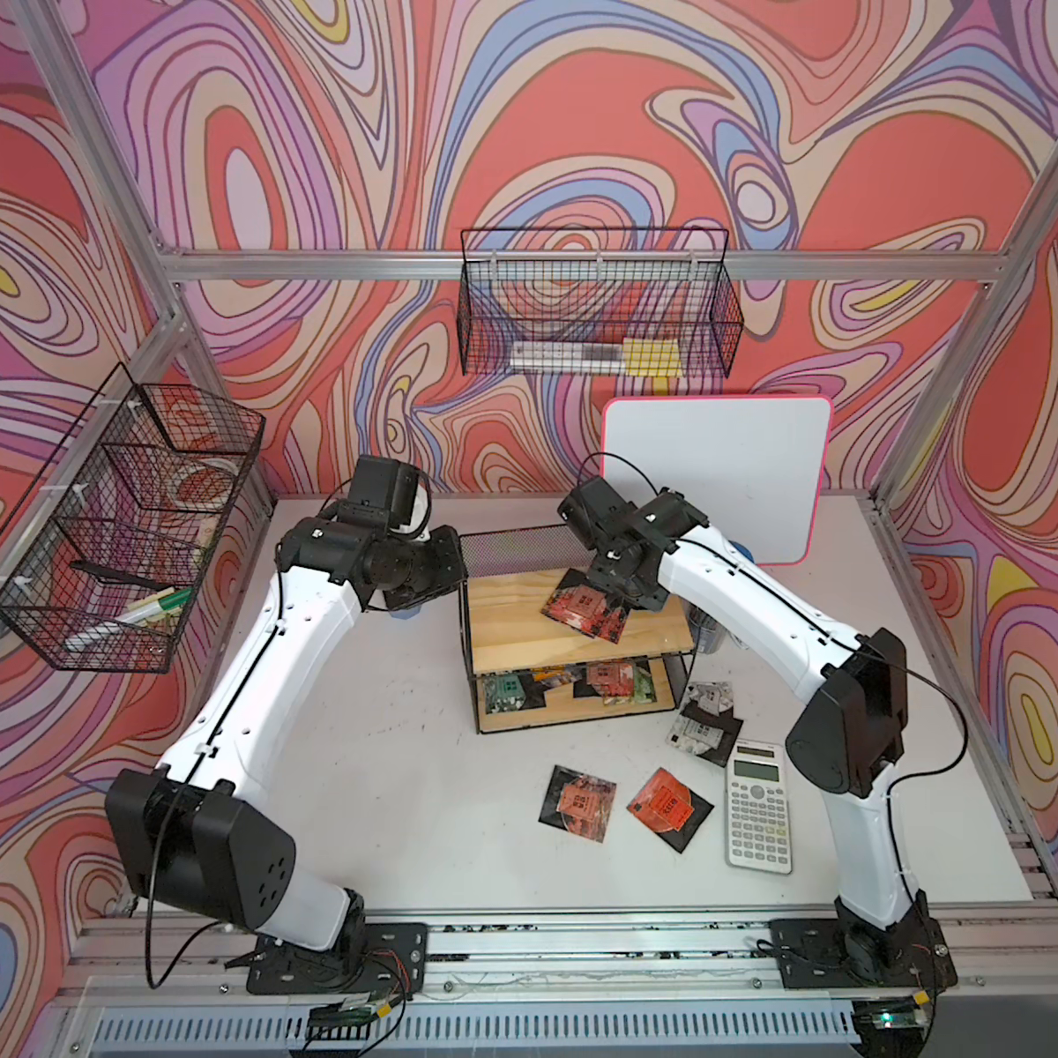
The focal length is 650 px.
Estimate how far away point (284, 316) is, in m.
0.985
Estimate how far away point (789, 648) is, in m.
0.536
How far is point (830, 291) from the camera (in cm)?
97.2
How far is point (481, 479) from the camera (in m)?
1.236
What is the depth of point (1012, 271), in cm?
90.0
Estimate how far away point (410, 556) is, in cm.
65.2
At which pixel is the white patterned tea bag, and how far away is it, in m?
(706, 724), 0.922 m
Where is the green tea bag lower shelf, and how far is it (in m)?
(504, 692), 0.946 m
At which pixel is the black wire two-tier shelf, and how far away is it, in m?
(529, 665), 0.803 m
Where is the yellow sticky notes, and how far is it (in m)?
(641, 351), 0.924 m
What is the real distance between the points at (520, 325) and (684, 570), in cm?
58.3
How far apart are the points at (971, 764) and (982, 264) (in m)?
0.703
